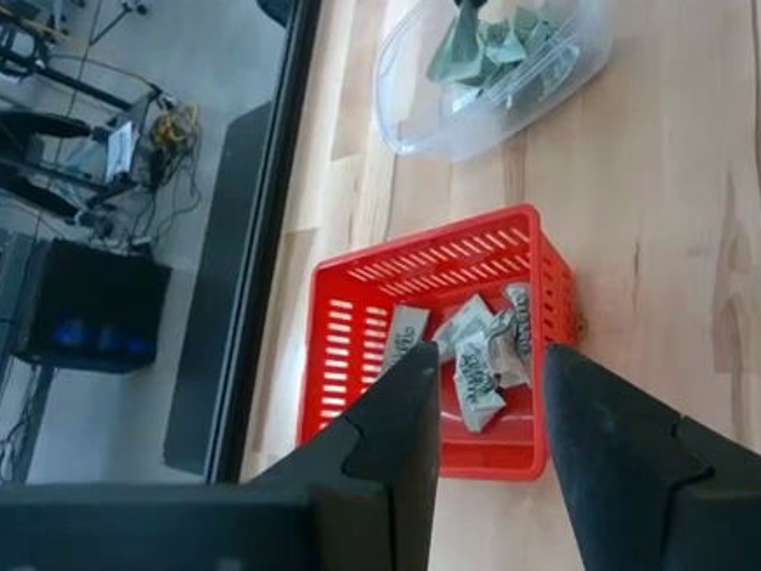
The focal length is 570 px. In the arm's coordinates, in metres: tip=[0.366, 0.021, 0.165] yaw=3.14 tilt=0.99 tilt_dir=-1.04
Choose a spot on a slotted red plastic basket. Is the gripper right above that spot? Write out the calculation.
Slotted red plastic basket: at (489, 252)
Spot straight below the gripper: (713, 456)
Gap right in the image ≈ -0.076 m
Gap up in the image ≈ 0.100 m
Image right, in the arm's axes = (cos(yaw), sin(yaw)) = (cos(3.14), sin(3.14)) = (-1.000, 0.002)
Image up, in the arm's axes = (-sin(yaw), cos(yaw)) = (-0.002, -1.000)
Move = gap right · image right + gap up · image up = -0.076 · (-1.000, 0.002) + 0.100 · (-0.002, -1.000) = (0.076, -0.100) m
New position = tip + move = (0.366, 0.021) + (0.076, -0.100) = (0.442, -0.079) m
Distance to move = √(0.076² + (-0.100)²) = 0.126 m
Lined up (within 0.02 m)? 0.126 ≥ 0.02, so no
